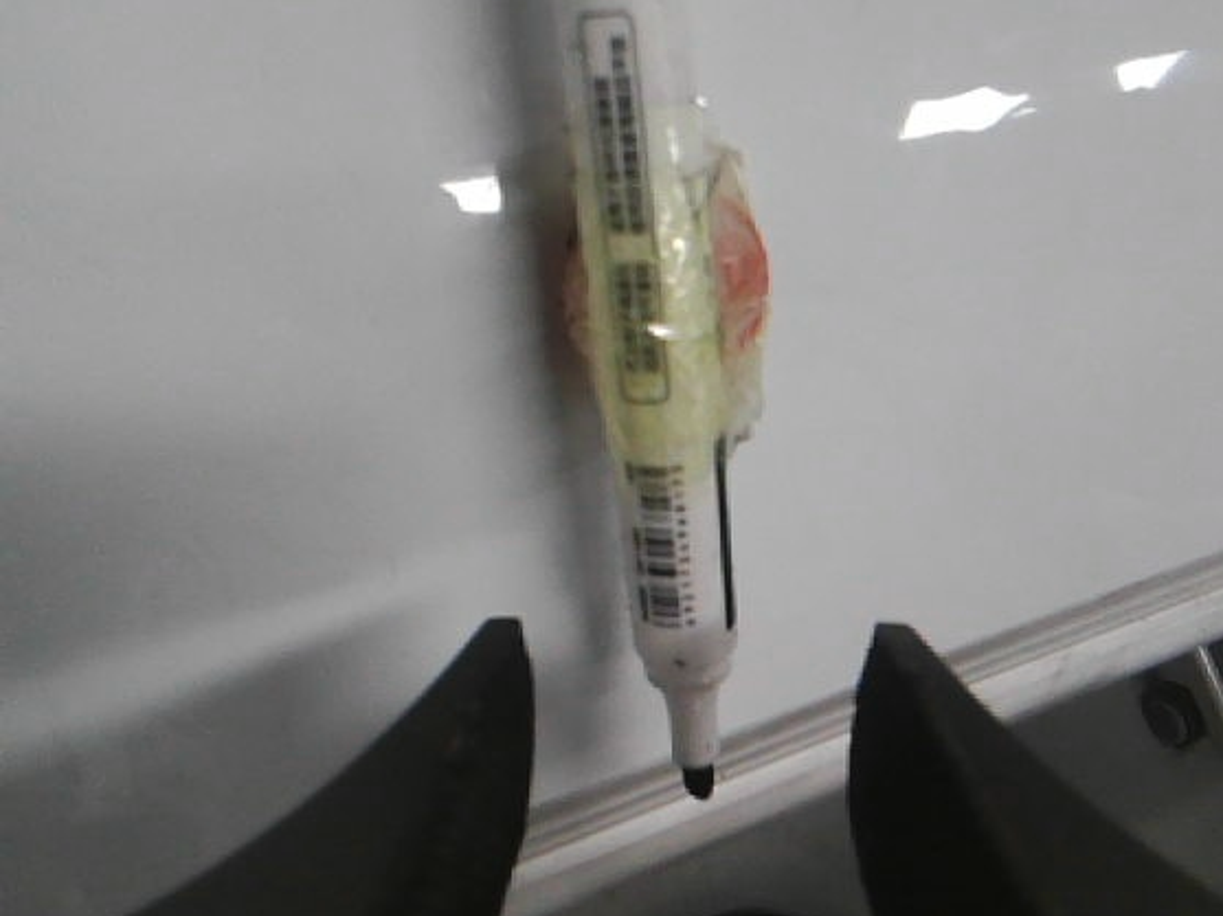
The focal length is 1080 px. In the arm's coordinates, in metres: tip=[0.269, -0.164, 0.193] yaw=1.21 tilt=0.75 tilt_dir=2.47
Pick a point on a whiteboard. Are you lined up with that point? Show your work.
Whiteboard: pixel (1090, 337)
Where the gripper would land if lowered vertically: (570, 724)
Gap right in the image ~ 0.086 m
Gap up in the image ~ 0.071 m
Image right, in the arm's axes = (cos(yaw), sin(yaw)) = (cos(1.21), sin(1.21)) = (0.353, 0.936)
Image up, in the arm's axes = (-sin(yaw), cos(yaw)) = (-0.936, 0.353)
Move = gap right * image right + gap up * image up = 0.086 * (0.353, 0.936) + 0.071 * (-0.936, 0.353) = (-0.036, 0.106) m
New position = tip + move = (0.269, -0.164) + (-0.036, 0.106) = (0.233, -0.058) m
Distance to move = sqrt((-0.036)**2 + 0.106**2) = 0.112 m
Lined up (within 0.02 m)? 0.112 >= 0.02, so no
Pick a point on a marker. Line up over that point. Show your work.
Marker: pixel (646, 150)
Where the gripper would land if lowered vertically: (570, 724)
Gap right in the image ~ -0.011 m (measured in the arm's xy plane; from this camera angle, the point appears right of the landing spot)
Gap up in the image ~ 0.062 m
Image right, in the arm's axes = (cos(yaw), sin(yaw)) = (cos(1.21), sin(1.21)) = (0.353, 0.936)
Image up, in the arm's axes = (-sin(yaw), cos(yaw)) = (-0.936, 0.353)
Move = gap right * image right + gap up * image up = -0.011 * (0.353, 0.936) + 0.062 * (-0.936, 0.353) = (-0.062, 0.012) m
New position = tip + move = (0.269, -0.164) + (-0.062, 0.012) = (0.207, -0.152) m
Distance to move = sqrt((-0.062)**2 + 0.012**2) = 0.063 m
Lined up before the move (within 0.02 m)? 0.063 >= 0.02, so no
